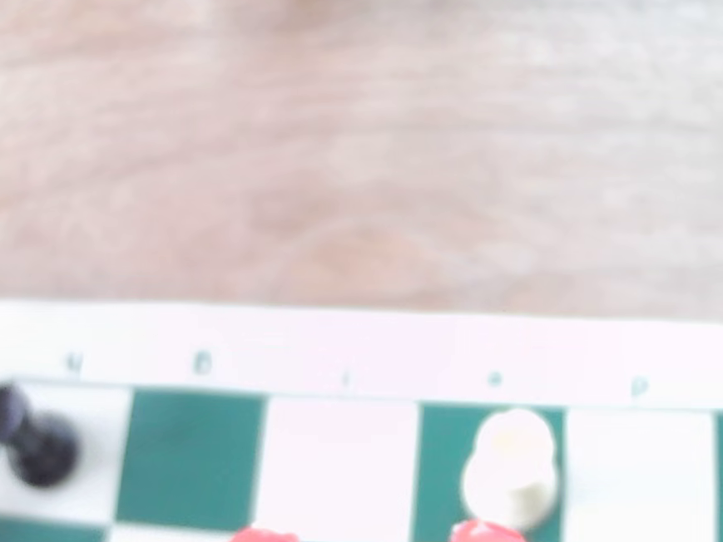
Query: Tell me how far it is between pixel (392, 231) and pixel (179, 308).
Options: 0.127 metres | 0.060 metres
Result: 0.060 metres
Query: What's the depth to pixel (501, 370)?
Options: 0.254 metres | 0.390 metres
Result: 0.254 metres
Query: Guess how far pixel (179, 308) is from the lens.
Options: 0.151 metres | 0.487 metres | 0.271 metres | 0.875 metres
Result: 0.271 metres
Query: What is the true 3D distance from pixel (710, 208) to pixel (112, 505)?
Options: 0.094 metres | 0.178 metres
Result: 0.178 metres
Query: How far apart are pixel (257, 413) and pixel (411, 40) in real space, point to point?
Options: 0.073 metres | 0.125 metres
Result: 0.125 metres
